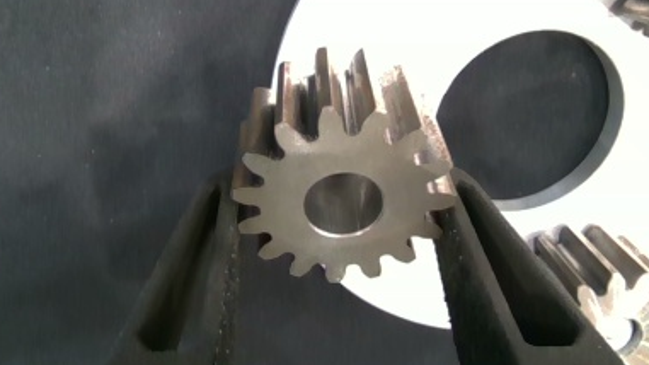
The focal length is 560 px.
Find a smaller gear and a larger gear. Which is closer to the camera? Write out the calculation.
Smaller gear: pixel (636, 306), depth ≈ 14.0 cm
Larger gear: pixel (363, 150), depth ≈ 9.7 cm
Compare the depths: 9.7 < 14.0
Answer: larger gear
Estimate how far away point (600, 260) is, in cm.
14.3
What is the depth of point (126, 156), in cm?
15.8
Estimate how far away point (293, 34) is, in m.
0.136
